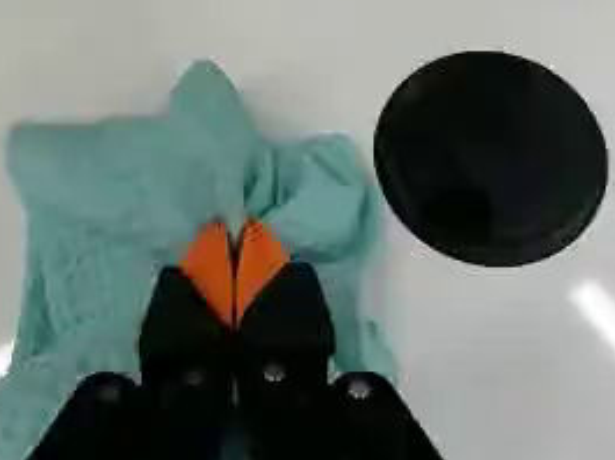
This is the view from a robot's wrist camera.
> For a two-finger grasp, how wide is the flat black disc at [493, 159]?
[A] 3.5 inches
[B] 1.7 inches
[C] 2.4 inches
A
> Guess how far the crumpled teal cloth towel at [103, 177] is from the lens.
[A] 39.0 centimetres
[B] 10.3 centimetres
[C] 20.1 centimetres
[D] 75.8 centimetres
C
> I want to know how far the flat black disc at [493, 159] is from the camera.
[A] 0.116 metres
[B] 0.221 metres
B
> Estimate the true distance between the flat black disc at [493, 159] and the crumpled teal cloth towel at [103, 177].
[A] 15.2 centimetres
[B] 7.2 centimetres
A
